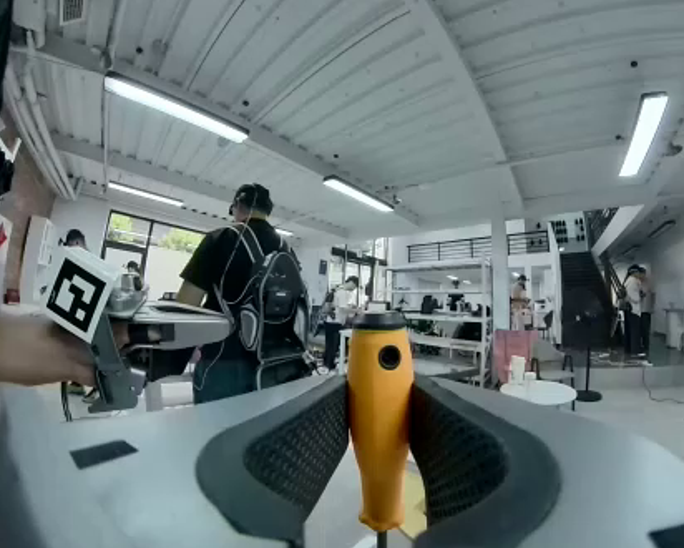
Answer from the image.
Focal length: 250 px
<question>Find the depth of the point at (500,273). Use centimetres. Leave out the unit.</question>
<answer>349.7</answer>
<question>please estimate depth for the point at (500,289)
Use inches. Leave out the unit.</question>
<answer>136.2</answer>
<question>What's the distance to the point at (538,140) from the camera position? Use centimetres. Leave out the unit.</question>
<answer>193.2</answer>
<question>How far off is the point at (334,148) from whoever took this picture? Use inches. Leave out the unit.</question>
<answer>109.6</answer>
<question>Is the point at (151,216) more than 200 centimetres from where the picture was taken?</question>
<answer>Yes</answer>
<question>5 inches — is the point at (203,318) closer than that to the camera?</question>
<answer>No</answer>
